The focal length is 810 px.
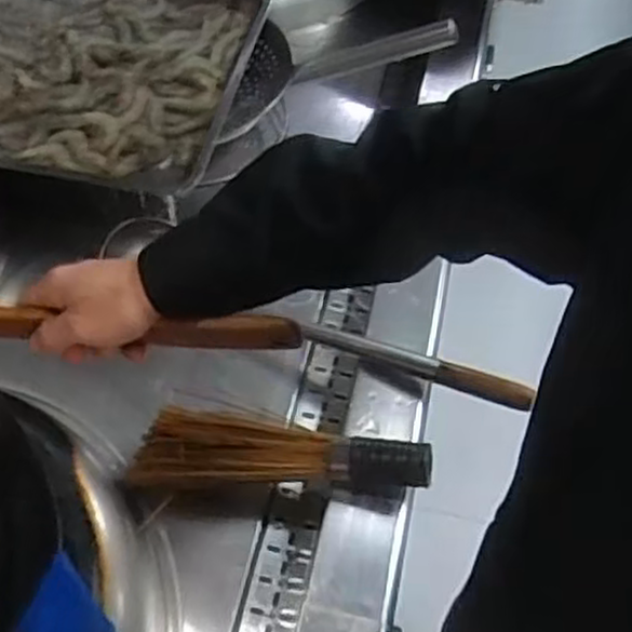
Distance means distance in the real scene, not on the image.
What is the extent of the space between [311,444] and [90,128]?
0.48 metres

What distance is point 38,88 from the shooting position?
1013 millimetres

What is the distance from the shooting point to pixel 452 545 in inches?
58.31

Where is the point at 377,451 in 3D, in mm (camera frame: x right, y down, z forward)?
(57, 125, 775)

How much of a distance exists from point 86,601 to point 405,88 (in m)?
0.81

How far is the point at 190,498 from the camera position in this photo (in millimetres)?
871

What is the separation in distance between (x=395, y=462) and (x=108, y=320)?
33.8 centimetres

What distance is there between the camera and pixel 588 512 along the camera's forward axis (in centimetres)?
53.9

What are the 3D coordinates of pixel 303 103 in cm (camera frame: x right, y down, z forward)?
(-1.8, -29.7, 110.5)

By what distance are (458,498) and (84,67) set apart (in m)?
0.96

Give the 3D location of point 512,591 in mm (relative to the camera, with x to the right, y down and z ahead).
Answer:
(127, 177, 542)

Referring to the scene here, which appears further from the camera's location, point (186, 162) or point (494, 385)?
point (186, 162)

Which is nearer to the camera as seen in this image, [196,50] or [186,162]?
[186,162]

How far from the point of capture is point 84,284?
54.6cm

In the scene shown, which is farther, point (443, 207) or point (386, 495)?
point (386, 495)

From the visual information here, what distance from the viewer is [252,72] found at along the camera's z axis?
109.3 cm

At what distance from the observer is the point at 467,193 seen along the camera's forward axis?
1.627 ft

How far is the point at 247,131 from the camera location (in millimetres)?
1068

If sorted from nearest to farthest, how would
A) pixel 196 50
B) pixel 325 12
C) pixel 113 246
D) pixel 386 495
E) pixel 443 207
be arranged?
pixel 443 207
pixel 386 495
pixel 113 246
pixel 196 50
pixel 325 12

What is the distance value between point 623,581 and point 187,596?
45.8cm

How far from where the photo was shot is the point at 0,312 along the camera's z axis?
0.60 m

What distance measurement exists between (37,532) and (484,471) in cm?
94.3

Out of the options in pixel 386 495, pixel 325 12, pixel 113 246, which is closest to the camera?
pixel 386 495
